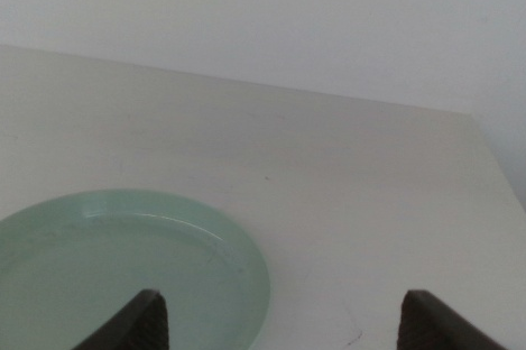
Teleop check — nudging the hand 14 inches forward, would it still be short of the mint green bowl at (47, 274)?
no

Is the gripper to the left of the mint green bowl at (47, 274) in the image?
no

